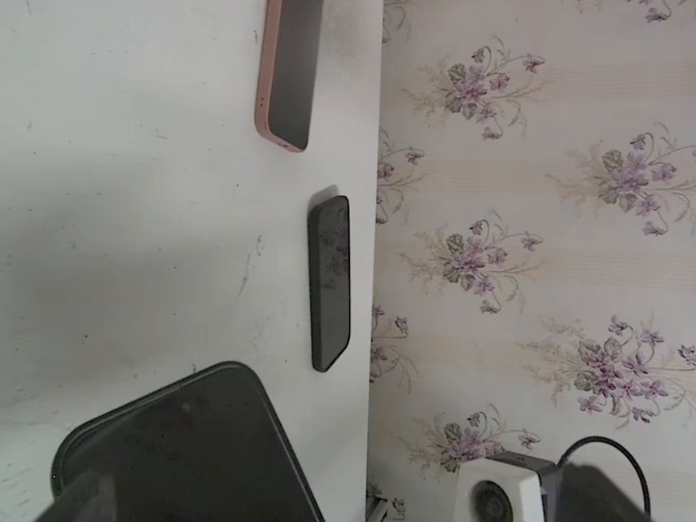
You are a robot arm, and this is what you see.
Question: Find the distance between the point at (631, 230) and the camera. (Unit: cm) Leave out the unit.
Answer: 66.4

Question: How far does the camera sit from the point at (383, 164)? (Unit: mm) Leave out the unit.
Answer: 759

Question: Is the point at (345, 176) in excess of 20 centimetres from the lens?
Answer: Yes

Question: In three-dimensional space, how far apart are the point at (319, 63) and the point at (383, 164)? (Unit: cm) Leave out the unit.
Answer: 28.3

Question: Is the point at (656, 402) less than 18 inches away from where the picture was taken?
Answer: No

